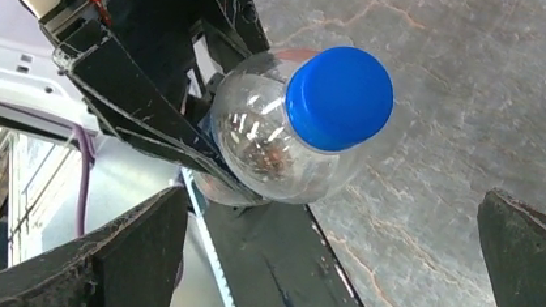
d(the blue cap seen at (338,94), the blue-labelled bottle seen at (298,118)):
0.014 meters.
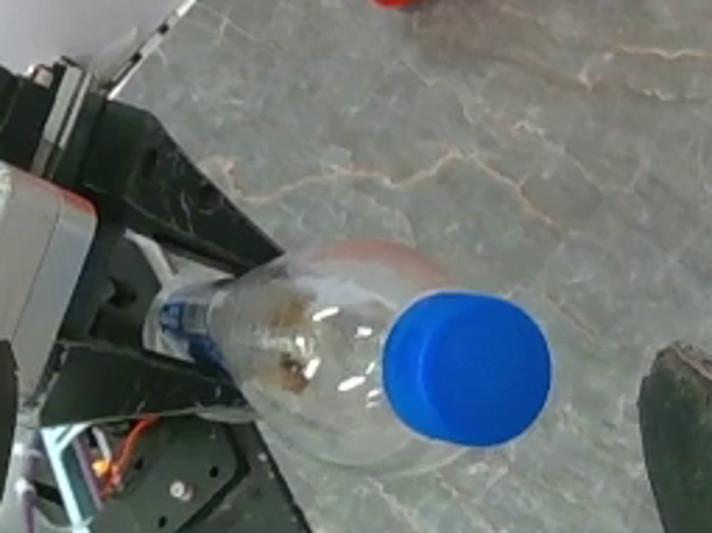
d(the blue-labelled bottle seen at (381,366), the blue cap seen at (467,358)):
0.021 meters.
